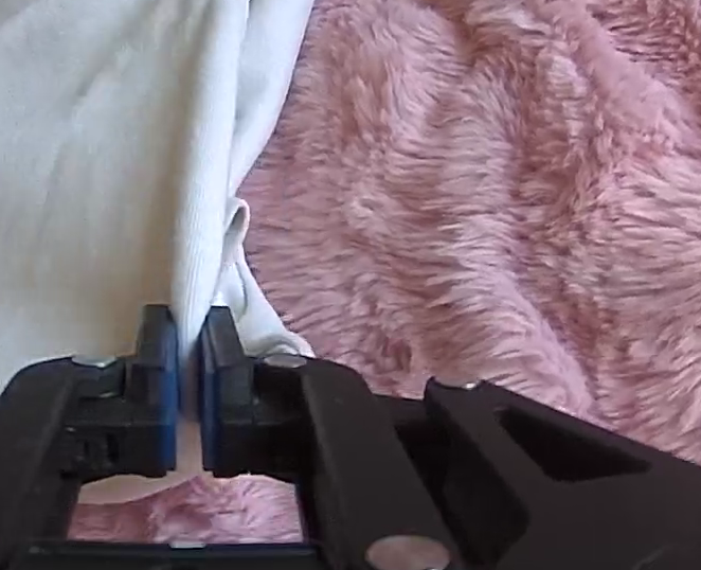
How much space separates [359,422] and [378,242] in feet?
0.431

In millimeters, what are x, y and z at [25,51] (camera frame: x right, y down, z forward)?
(-111, -80, 247)

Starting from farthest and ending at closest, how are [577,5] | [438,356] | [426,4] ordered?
[426,4] > [577,5] > [438,356]

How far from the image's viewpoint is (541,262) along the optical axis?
197 millimetres

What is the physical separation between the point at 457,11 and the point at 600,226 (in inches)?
3.72

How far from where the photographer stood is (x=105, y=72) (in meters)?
0.232

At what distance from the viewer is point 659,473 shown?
7.3cm

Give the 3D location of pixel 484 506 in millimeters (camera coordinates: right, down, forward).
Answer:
(14, 22, 77)

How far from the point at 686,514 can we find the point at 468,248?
0.138 m

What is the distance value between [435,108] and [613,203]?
6.3 centimetres

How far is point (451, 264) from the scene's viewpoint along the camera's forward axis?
0.202 meters

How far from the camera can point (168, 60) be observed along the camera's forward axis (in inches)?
8.98

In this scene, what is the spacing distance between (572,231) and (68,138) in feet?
0.480

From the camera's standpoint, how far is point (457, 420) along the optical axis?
87 mm

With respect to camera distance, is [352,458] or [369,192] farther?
[369,192]

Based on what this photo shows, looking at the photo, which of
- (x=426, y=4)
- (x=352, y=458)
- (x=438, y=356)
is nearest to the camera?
(x=352, y=458)

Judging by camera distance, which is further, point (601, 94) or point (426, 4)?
point (426, 4)

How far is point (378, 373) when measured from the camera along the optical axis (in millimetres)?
199

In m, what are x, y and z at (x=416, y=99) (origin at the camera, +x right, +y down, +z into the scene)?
(0.021, -0.055, 0.232)

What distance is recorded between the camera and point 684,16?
216mm

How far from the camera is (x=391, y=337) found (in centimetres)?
20.2

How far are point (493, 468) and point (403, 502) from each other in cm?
1.1

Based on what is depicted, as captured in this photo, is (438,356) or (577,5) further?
(577,5)
